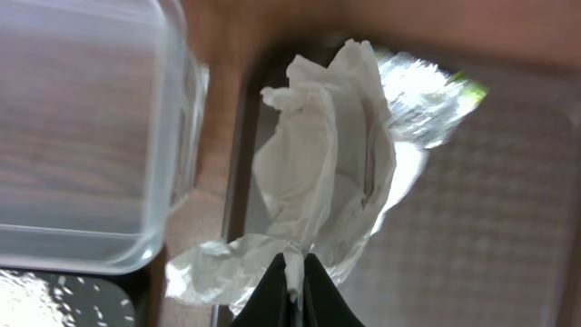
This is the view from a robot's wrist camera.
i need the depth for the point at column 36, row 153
213 mm
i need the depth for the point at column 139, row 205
221 mm
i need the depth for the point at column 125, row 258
224 mm
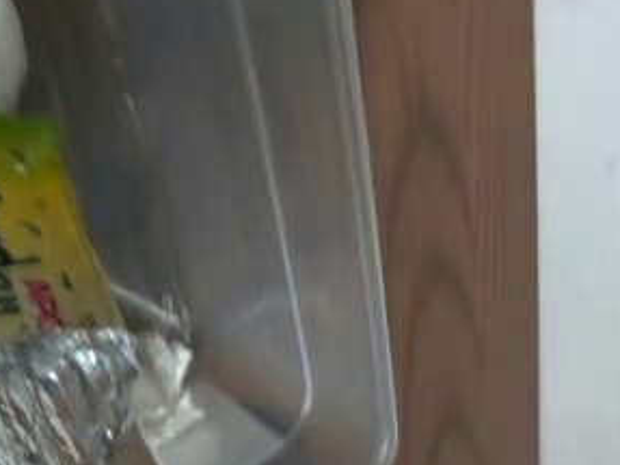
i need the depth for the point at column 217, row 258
278 mm
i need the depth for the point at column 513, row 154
412 mm
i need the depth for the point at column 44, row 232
178 mm
